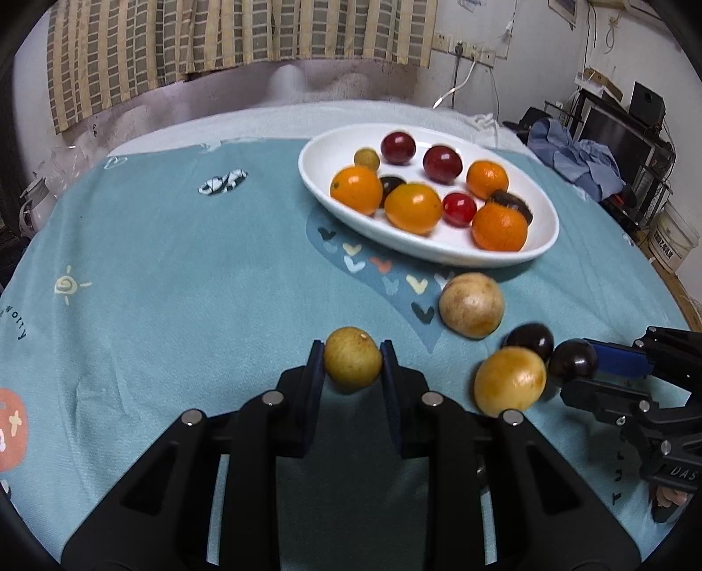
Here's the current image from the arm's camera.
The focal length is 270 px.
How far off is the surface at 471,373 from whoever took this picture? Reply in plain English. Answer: Somewhere near 13.2cm.
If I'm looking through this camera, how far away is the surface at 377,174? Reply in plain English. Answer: Roughly 26.3cm.
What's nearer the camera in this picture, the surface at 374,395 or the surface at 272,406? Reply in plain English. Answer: the surface at 272,406
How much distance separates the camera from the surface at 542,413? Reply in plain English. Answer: Somewhere near 11.2cm.
